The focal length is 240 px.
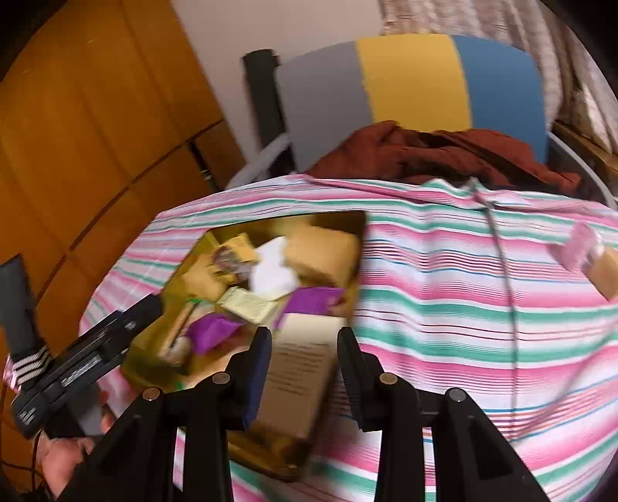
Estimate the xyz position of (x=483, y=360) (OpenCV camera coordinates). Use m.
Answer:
(0.162, 0.082, 0.157)

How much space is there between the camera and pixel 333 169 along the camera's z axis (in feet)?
1.669

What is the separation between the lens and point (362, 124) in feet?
2.497

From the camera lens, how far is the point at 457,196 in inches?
11.94

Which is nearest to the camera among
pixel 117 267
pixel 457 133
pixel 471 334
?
pixel 471 334

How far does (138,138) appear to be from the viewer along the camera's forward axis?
72.1 centimetres

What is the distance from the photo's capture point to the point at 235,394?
7.3 centimetres

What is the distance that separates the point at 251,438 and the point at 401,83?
100.4 centimetres

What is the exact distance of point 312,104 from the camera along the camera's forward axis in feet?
2.583

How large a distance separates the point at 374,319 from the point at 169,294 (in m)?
0.286

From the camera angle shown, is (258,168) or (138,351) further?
(258,168)

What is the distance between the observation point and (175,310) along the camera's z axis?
323mm

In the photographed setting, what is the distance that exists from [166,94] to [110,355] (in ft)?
4.148

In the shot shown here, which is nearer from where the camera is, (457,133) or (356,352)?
(356,352)

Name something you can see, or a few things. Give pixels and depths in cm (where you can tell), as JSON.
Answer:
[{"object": "tray", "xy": [359, 231]}, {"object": "thin cable", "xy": [502, 270]}, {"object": "beige box", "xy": [301, 371], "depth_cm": 15.6}, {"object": "pink cup", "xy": [578, 245]}, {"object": "sponge", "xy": [606, 274]}]

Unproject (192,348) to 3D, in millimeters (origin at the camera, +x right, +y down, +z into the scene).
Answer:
(-142, 100, 270)

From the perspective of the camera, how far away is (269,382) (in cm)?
15.6

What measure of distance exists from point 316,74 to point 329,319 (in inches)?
37.94
